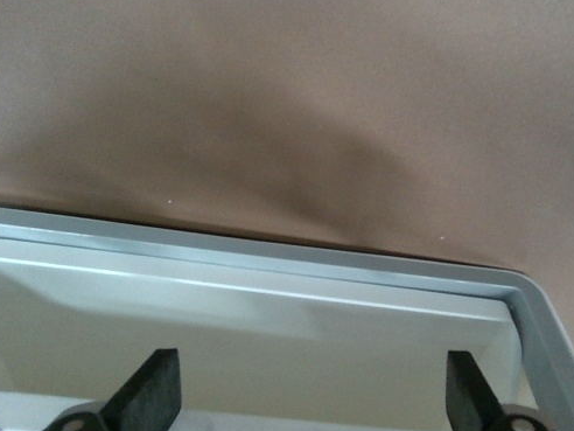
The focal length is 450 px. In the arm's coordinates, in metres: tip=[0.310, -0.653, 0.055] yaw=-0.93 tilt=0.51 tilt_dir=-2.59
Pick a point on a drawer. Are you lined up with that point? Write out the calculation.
Drawer: at (257, 315)
Going straight down, the gripper lands at: (313, 375)
Gap right in the picture ≈ -0.030 m
Gap up in the picture ≈ -0.012 m (as if seen from straight overhead; perspective puts the point's pixel above the landing spot)
Picture right, in the arm's axes = (cos(yaw), sin(yaw)) = (cos(-0.93), sin(-0.93)) = (0.598, -0.802)
Picture up, in the arm's axes = (-sin(yaw), cos(yaw)) = (0.802, 0.598)
Move = gap right × picture right + gap up × picture up = -0.030 × (0.598, -0.802) + (-0.012) × (0.802, 0.598) = (-0.028, 0.017) m
New position = tip + move = (0.310, -0.653) + (-0.028, 0.017) = (0.282, -0.636) m
Distance to move = √((-0.028)² + 0.017²) = 0.033 m
Lined up (within 0.02 m)? 0.033 ≥ 0.02, so no
